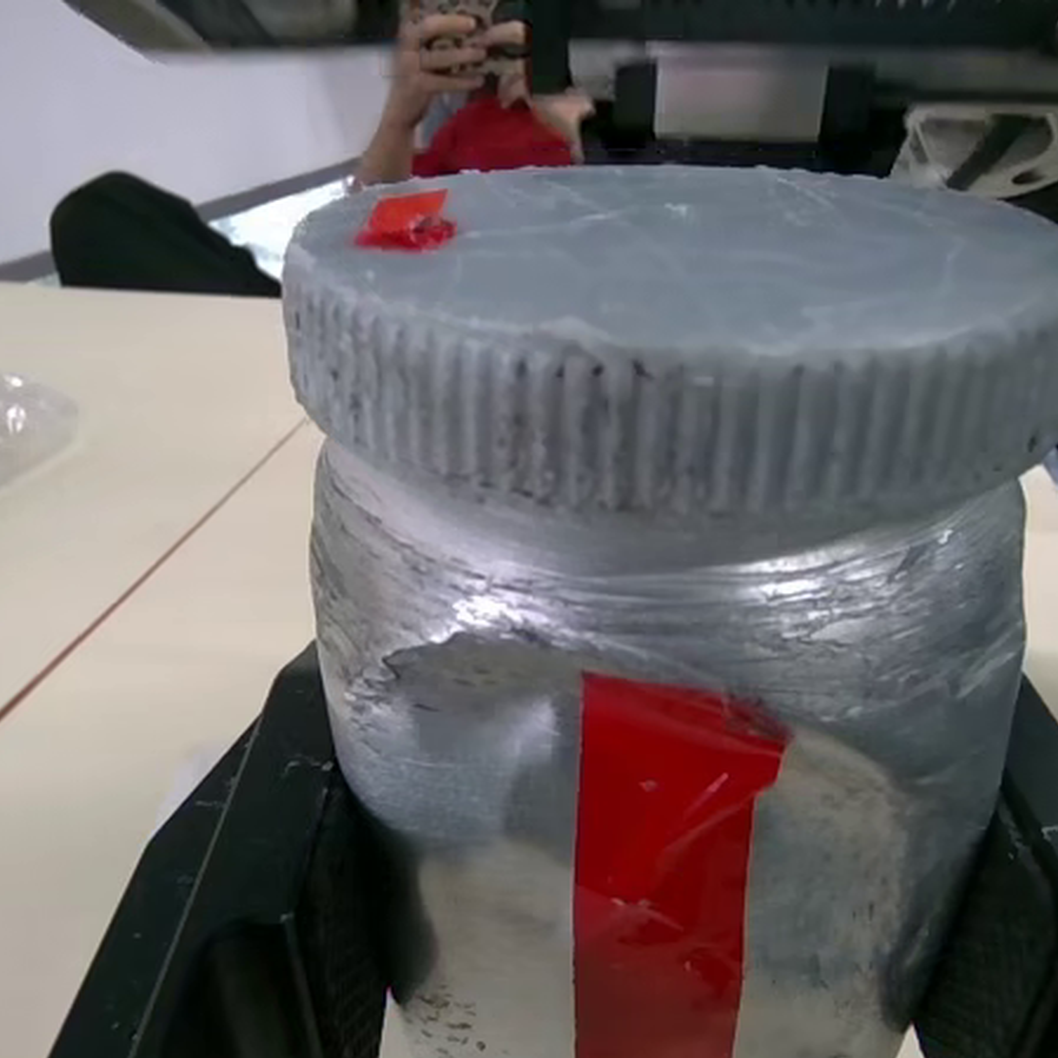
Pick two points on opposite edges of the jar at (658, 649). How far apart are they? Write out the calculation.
True span ≈ 4.7 cm
Edge pixels: (321, 649), (1021, 649)
Span in the image = 1021 - 321 = 700 px
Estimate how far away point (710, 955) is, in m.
0.06
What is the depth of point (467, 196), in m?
0.07
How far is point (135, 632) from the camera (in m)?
0.33
